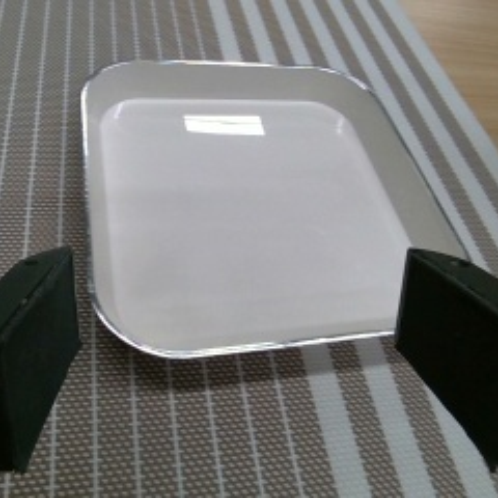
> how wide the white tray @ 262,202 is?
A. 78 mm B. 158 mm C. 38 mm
B. 158 mm
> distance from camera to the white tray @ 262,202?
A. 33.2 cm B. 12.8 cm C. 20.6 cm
C. 20.6 cm
